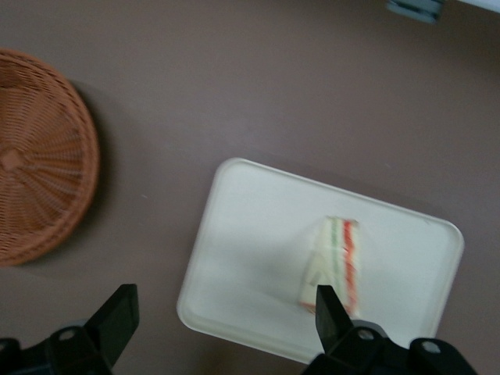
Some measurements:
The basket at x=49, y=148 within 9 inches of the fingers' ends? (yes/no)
No.

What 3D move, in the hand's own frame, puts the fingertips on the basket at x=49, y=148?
Left: 11.1 inches / up: 2.7 inches / forward: 11.6 inches.

